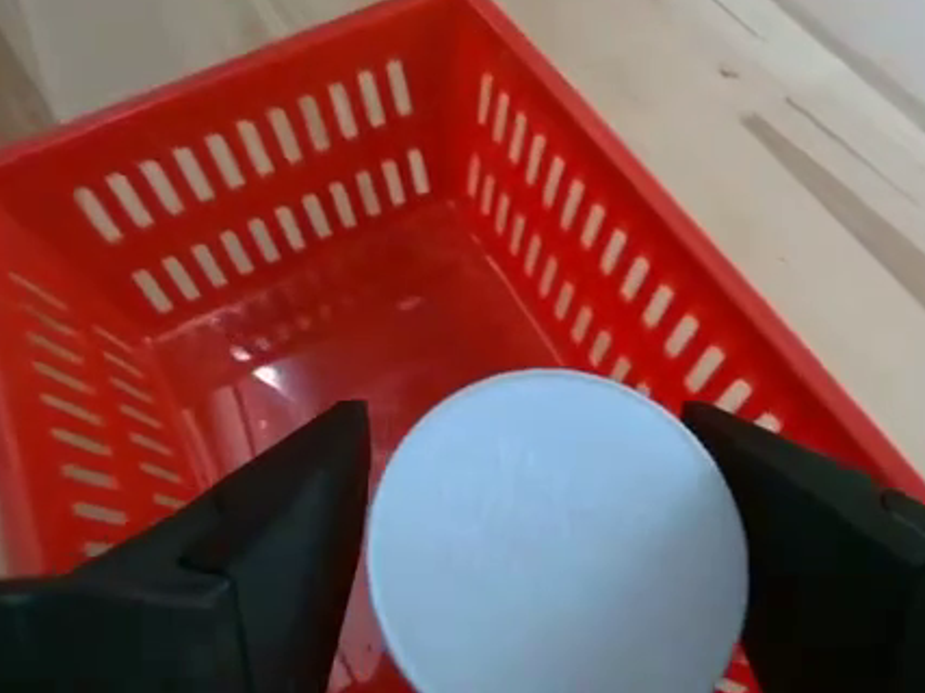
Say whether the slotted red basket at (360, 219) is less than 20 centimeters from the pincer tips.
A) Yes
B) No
A) Yes

